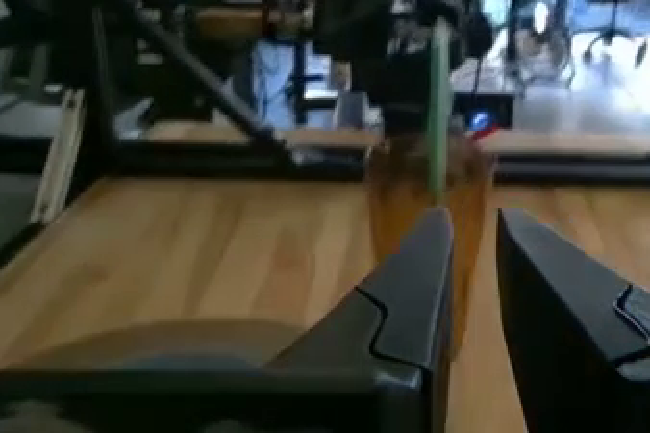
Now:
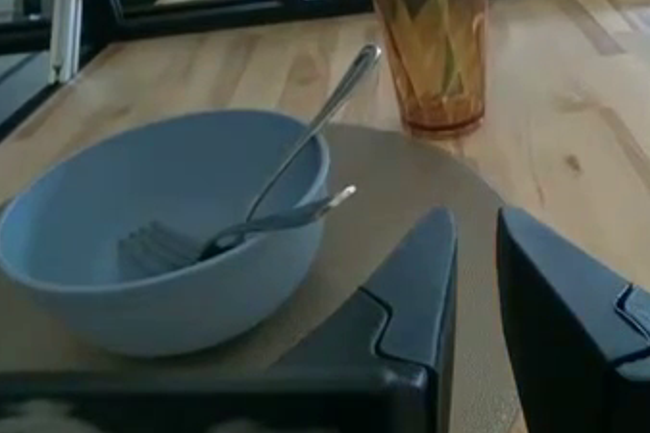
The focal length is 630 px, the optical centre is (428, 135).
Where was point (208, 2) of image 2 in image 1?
[203, 146]
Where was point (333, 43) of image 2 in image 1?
[320, 220]
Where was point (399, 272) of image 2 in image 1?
on the gripper
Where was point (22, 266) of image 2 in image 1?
out of view
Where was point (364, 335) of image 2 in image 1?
on the gripper
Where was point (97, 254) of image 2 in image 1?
out of view
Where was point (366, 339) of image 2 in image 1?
on the gripper
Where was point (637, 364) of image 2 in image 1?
on the gripper
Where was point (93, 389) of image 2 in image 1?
on the gripper
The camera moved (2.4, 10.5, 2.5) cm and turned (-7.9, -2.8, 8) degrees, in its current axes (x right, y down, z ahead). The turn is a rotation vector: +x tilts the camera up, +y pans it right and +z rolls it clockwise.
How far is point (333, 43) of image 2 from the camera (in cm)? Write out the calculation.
In image 1: (320, 220)
Lens distortion: small
Corrected for the turn = (320, 220) rotated by (7.9, 2.8, -8) degrees = (359, 144)
Shift in y = 144 - 43 = 101 px
Pixels from centre = 144 - 135 = 9 px
Depth = (focal length * move down - pixels from centre * move ahead) / shift = (630 * 10.5 - 9 * 2.5) / 101 = (6615 - 22.5) / 101 = 6592.5 / 101 = 65.3 cm
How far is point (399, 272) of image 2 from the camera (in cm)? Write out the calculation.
In image 1: it moves with the camera, so can't triangulate
Depth ≈ 8.0 cm
